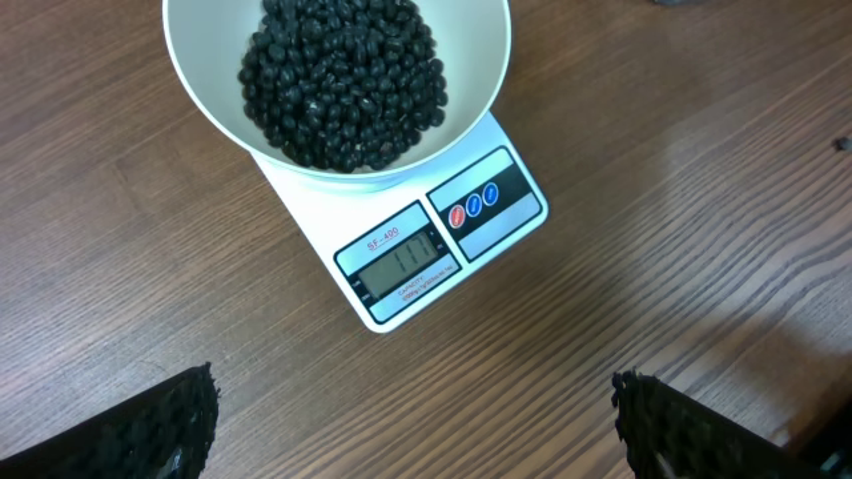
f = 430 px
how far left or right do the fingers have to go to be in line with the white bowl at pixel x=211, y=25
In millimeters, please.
Left 116 millimeters.
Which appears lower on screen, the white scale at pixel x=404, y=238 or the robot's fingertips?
The robot's fingertips.
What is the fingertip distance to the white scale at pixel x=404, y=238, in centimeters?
19.2 centimeters.
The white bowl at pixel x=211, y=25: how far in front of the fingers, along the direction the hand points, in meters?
0.186 meters.
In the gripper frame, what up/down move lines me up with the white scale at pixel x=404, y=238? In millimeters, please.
Down 52 millimeters.
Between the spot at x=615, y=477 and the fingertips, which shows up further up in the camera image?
The fingertips.
